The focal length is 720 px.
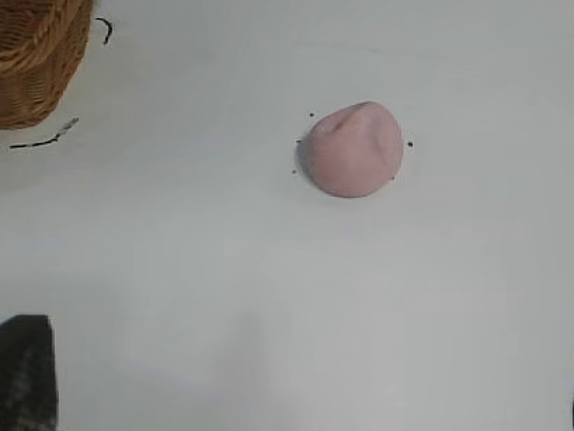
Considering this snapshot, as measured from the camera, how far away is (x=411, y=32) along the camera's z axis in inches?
23.92

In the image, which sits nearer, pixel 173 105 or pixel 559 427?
pixel 559 427

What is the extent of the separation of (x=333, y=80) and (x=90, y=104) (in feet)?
0.61

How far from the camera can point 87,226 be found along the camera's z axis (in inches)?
18.18

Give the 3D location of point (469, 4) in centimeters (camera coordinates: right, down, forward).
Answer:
(16.5, -19.0, 63.7)

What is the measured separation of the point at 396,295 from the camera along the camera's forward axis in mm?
424

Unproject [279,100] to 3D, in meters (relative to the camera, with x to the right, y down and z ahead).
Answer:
(-0.005, -0.088, 0.547)

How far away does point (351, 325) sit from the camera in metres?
0.41

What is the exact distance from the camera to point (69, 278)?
1.421 ft

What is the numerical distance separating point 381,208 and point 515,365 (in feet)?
0.44

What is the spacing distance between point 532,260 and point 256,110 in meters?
0.23

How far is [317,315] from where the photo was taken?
1.361ft

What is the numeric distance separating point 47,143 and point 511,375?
1.127 feet

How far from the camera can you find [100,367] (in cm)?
39.3

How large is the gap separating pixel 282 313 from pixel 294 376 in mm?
41

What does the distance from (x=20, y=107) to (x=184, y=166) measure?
11.4 cm

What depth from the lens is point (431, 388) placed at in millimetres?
381

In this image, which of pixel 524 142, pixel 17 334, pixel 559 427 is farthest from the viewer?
pixel 524 142

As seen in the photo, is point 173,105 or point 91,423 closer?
point 91,423

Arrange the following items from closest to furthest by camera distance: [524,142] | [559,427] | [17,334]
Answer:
[17,334], [559,427], [524,142]

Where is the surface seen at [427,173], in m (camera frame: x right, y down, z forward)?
(0.097, -0.029, 0.492)

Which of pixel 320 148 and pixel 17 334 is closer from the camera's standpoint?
pixel 17 334

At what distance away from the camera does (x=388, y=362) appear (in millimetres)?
393
